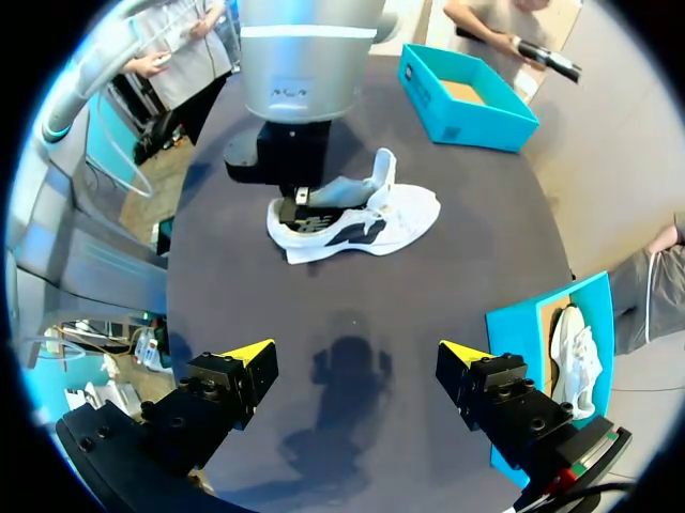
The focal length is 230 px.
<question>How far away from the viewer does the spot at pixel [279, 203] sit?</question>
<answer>0.298 m.</answer>
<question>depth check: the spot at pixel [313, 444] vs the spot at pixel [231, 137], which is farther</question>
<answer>The spot at pixel [231, 137].</answer>
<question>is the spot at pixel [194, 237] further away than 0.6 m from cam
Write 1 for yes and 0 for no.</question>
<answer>0</answer>
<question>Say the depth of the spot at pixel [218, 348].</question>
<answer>0.336 m.</answer>
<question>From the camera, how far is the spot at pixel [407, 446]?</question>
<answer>0.301 m.</answer>
